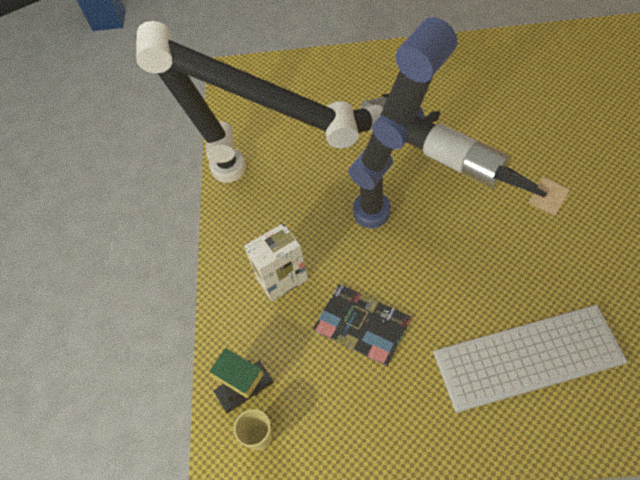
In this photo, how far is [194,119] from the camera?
1.39 metres

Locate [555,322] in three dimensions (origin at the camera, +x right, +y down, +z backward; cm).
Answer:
(48.7, 17.1, -130.6)

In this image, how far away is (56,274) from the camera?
89.89 inches

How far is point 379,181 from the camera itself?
1348 millimetres

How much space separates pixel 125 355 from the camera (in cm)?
210.6

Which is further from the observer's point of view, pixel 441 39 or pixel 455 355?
pixel 455 355

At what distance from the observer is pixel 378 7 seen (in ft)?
9.29

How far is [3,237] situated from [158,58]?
1507 mm

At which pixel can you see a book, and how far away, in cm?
(362, 324), 134.8 cm

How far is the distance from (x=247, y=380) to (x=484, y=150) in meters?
0.61

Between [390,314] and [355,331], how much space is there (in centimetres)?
8.4

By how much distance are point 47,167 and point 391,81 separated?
1.54 metres

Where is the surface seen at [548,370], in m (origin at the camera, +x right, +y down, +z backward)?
(0.456, 0.261, -1.261)

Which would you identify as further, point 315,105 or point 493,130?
point 493,130

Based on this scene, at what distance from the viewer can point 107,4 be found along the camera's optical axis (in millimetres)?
2784

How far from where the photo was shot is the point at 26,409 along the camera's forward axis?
204.2cm

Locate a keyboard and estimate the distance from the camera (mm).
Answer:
(528, 358), 1273 mm

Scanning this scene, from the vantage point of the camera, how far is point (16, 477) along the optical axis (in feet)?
6.36
